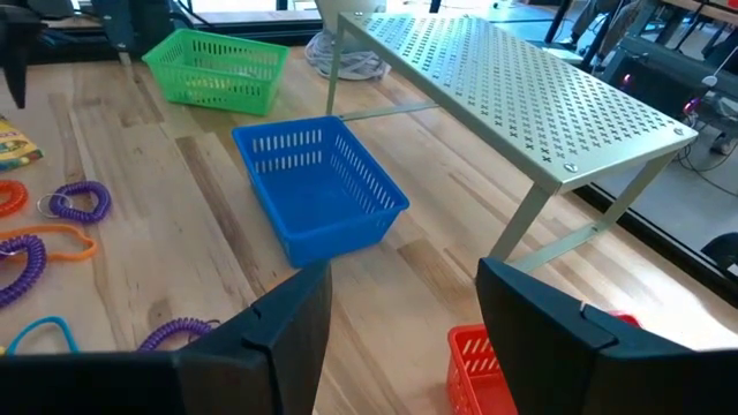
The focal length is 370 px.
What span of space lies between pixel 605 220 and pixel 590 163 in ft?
0.687

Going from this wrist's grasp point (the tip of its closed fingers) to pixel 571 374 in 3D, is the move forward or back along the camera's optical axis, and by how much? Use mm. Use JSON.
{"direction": "back", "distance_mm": 45}

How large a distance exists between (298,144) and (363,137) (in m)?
0.116

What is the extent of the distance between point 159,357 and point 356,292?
286 mm

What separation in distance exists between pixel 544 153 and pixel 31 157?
0.460 metres

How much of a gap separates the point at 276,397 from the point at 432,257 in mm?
306

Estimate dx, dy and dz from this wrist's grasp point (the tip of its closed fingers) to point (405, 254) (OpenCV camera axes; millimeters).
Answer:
(16, 26, 247)

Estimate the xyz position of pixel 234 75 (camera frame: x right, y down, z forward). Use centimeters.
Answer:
(-17.1, -15.8, 44.5)

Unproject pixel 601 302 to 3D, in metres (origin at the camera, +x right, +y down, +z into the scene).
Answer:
(0.214, 0.091, 0.354)

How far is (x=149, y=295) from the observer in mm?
279

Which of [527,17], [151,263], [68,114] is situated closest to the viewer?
[151,263]

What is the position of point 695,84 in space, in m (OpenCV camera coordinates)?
(1.895, -0.727, 2.200)

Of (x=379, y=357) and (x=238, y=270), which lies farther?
(x=238, y=270)

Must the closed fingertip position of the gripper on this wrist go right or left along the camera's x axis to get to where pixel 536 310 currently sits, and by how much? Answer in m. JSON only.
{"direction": "right", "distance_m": 0.021}

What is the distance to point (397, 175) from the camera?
1.462ft

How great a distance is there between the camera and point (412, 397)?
26.0cm

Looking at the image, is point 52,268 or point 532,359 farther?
point 52,268

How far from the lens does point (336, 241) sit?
308 mm

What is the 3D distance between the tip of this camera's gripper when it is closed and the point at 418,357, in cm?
19.8

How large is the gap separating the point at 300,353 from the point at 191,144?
1.344ft

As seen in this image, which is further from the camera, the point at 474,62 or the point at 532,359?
the point at 474,62

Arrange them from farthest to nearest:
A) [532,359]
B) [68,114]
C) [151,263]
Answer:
[68,114] → [151,263] → [532,359]

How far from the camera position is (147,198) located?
1.146 feet

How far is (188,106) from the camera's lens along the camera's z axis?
1.553 ft

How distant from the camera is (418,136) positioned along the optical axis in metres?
0.518

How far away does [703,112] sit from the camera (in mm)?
2410

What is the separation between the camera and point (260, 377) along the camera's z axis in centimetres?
5.4
